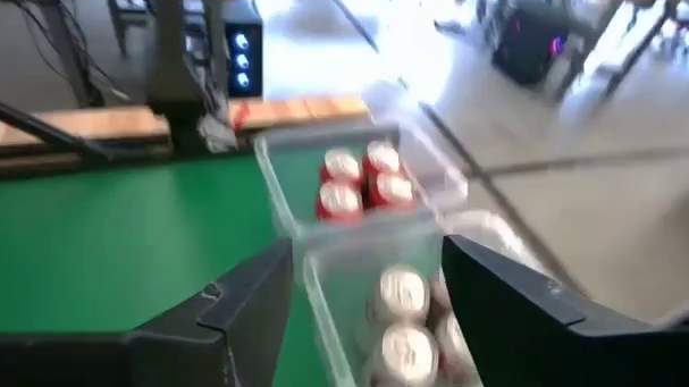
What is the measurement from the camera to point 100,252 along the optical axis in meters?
0.509

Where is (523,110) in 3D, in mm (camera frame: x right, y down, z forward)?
(1291, -597, 2660)

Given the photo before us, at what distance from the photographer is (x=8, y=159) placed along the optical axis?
58.2cm

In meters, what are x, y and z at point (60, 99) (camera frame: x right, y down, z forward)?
(-1.451, -0.482, 1.861)

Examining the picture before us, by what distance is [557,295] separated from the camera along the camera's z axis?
7.1 cm

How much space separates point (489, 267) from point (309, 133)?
1.588ft

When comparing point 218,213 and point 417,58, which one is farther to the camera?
point 417,58

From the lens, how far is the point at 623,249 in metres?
1.790

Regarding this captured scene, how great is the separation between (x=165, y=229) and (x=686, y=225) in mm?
2557

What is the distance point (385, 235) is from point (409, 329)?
0.338 ft

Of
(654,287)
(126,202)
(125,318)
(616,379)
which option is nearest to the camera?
(616,379)

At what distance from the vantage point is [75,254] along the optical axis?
501mm

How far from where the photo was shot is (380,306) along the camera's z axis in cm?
38.0

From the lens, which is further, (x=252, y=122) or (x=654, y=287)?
(x=654, y=287)

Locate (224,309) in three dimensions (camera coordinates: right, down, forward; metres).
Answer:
(-0.021, 0.020, 0.065)

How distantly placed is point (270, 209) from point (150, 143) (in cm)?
25.6

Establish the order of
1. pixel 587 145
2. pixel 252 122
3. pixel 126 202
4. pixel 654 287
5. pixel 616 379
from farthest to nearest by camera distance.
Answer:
1. pixel 587 145
2. pixel 654 287
3. pixel 252 122
4. pixel 126 202
5. pixel 616 379

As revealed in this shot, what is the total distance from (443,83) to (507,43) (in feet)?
2.738

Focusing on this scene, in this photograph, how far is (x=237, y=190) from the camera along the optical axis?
635mm

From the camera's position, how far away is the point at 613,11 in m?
2.541

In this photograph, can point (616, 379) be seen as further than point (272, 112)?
No

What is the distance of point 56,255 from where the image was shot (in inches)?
19.48

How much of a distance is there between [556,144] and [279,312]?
106.57 inches
